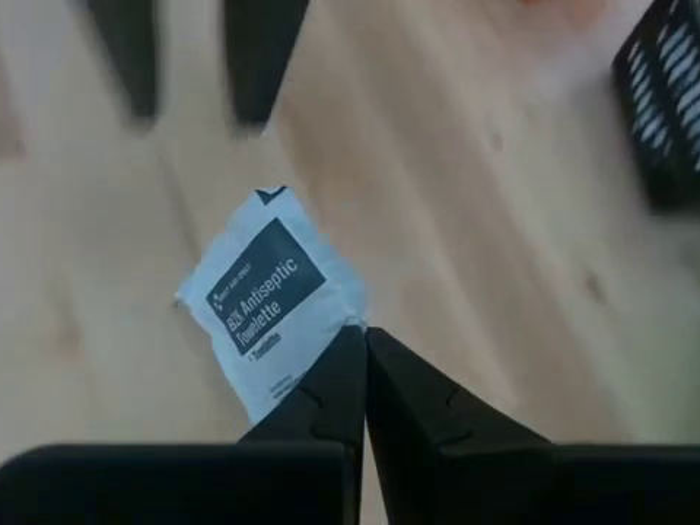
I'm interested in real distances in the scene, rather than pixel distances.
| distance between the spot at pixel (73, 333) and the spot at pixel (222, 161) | 0.078 m |
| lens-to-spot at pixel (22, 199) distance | 0.151 m |
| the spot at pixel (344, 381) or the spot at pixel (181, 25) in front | the spot at pixel (344, 381) |
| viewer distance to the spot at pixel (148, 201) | 0.162 m |
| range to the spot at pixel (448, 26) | 0.229 m |
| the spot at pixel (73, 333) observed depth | 0.142 m |
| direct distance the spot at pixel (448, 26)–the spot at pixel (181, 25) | 0.123 m |
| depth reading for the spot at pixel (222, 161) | 0.175 m |
